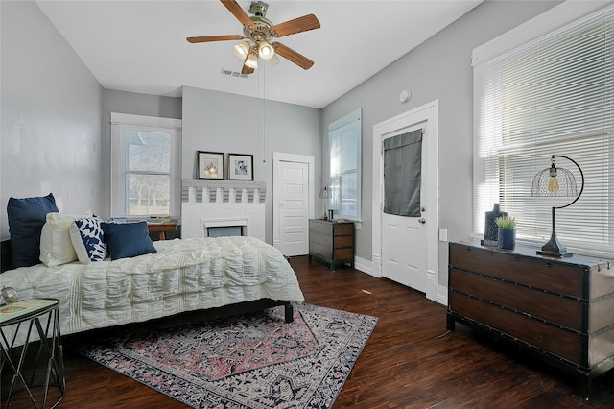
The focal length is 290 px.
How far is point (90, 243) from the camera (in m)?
2.182
